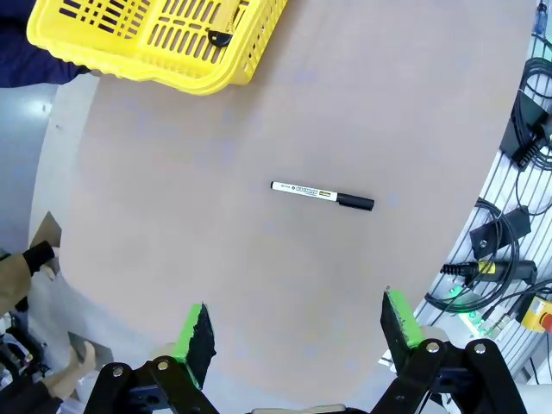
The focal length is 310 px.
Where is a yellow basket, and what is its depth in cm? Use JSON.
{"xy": [133, 39], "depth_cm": 37.1}
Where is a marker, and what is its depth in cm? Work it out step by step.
Pixel: (348, 200)
Endpoints: (270, 184), (374, 205)
Span in the image = √((374 - 270)² + (205 - 184)²) = 106 px
Real span ≈ 13.9 cm
Distance from the camera = focal length × real span / span in the image = 310 × 13.9 / 106 = 40.7 cm
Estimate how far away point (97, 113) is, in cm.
42.7
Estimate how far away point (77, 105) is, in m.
1.37
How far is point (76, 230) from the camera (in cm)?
47.7
